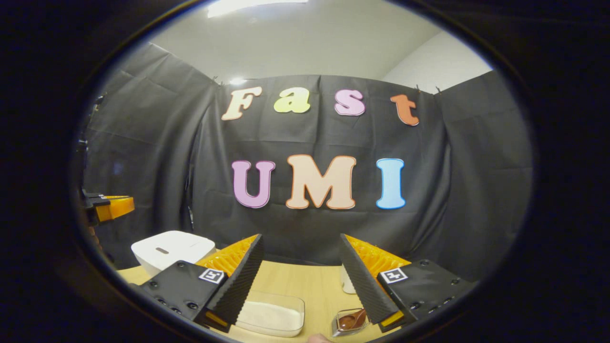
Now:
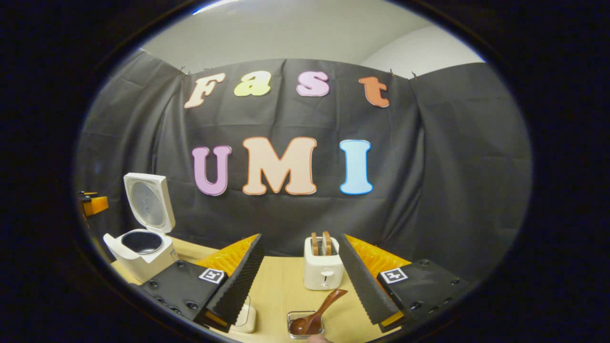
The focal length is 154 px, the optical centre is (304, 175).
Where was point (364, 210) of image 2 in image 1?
[396, 223]
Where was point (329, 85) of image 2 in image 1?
[364, 104]
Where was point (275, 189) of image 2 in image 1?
[317, 204]
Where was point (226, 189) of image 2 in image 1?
[267, 203]
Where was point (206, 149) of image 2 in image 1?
[247, 163]
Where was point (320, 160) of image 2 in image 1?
[360, 177]
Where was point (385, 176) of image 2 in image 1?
[417, 192]
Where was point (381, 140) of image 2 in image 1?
[412, 157]
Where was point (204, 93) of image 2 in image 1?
[242, 106]
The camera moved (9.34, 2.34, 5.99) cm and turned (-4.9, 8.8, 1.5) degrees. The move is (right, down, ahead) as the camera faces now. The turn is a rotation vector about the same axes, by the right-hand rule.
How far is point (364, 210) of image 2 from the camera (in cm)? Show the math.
Same point in image 1: (396, 223)
Lens distortion: too large to triangulate
Estimated depth ≈ 73.4 cm
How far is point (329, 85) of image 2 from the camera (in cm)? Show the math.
Same point in image 1: (364, 104)
Lens distortion: too large to triangulate
Estimated depth ≈ 84.1 cm
